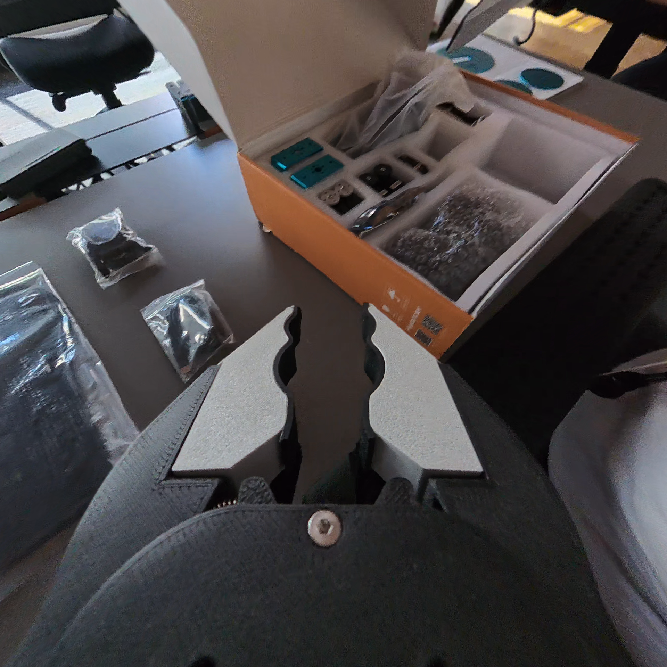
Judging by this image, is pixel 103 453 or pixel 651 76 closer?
pixel 103 453

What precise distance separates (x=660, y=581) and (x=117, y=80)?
1.986 metres

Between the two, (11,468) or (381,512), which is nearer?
(381,512)

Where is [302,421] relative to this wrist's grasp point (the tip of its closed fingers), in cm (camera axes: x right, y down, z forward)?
(-2.8, 9.4, 9.8)

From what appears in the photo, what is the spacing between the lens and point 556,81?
0.532 meters

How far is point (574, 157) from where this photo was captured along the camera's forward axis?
338 millimetres

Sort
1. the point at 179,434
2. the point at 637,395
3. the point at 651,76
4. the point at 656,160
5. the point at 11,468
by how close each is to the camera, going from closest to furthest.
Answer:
1. the point at 179,434
2. the point at 11,468
3. the point at 637,395
4. the point at 656,160
5. the point at 651,76

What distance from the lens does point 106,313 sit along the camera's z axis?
30.1 cm

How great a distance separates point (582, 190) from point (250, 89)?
36.8 centimetres

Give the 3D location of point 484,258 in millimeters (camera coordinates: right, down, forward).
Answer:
(139, -69, 258)

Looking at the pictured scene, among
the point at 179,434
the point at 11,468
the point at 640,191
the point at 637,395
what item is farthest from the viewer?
the point at 640,191

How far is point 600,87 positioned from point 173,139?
2.567 ft

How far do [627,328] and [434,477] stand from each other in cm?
34.3

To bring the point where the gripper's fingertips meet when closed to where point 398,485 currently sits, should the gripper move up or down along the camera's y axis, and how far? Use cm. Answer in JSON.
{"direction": "down", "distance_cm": 4.7}

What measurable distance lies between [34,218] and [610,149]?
2.330ft

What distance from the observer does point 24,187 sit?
38.1 centimetres

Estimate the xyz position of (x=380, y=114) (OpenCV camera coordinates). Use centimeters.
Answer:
(5.3, -24.9, 31.8)

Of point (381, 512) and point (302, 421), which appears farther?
point (302, 421)

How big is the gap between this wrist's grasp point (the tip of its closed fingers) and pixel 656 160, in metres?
0.620

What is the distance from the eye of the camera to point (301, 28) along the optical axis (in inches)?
13.57

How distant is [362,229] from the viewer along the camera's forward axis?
0.260 metres

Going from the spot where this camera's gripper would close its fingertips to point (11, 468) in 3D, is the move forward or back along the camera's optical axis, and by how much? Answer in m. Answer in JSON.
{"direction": "forward", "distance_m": 0.078}

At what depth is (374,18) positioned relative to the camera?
38.2 centimetres

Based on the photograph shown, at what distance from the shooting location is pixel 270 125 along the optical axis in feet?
1.026

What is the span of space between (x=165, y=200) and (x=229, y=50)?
205 mm

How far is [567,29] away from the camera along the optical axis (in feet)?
7.152

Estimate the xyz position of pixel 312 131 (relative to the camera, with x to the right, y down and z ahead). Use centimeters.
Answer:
(-2.5, -23.9, 33.1)
